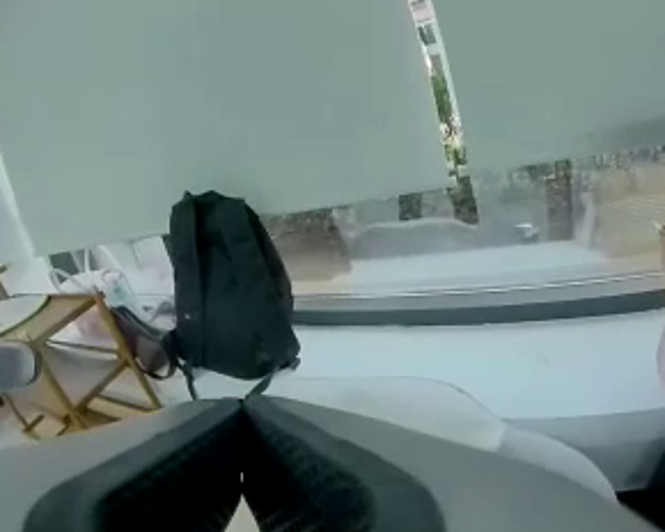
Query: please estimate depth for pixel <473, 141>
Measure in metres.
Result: It's about 0.634 m away.
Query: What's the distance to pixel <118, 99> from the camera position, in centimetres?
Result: Around 81.2 cm.
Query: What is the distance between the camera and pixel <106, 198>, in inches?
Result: Approximately 38.5 in.
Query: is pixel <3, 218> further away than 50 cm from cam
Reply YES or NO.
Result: YES.
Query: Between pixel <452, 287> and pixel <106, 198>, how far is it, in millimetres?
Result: 1122 mm
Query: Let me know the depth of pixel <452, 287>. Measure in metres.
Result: Pixel <452, 287> sits about 0.979 m away.
